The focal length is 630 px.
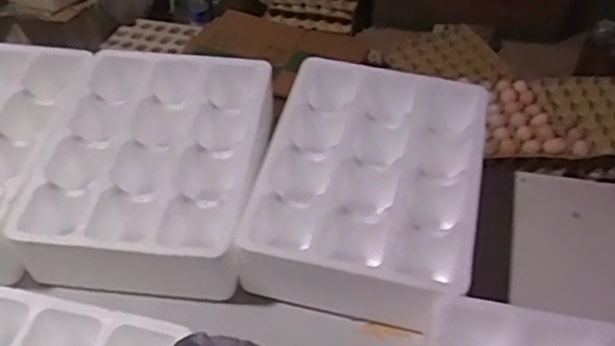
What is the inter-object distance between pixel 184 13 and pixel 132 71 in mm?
1514

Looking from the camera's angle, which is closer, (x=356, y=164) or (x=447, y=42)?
(x=356, y=164)

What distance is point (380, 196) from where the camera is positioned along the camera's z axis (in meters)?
0.599

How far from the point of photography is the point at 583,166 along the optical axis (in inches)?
65.27

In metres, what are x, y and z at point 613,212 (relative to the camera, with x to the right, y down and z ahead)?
(0.291, 0.038, 0.600)

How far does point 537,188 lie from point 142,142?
391mm

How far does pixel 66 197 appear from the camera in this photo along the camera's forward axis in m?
0.544

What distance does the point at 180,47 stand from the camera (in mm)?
1882

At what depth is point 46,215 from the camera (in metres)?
0.531

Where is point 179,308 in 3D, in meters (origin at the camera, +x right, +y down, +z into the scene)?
(-0.109, 0.116, 0.539)

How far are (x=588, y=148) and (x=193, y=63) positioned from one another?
1.273 meters

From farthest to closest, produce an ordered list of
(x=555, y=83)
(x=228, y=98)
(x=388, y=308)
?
(x=555, y=83) → (x=228, y=98) → (x=388, y=308)

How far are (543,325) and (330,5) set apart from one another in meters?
1.779

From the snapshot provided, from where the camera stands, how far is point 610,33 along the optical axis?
1.968 metres

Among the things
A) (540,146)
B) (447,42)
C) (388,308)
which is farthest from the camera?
(447,42)

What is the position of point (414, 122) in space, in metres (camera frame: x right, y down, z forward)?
(0.103, -0.049, 0.608)

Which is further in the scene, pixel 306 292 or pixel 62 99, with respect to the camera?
pixel 62 99

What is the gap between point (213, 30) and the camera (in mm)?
1847

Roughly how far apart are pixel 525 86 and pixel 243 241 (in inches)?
53.85

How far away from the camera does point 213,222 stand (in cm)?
54.5

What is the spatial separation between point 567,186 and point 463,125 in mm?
126

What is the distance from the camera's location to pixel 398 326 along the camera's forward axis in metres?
0.517

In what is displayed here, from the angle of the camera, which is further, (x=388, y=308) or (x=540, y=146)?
(x=540, y=146)
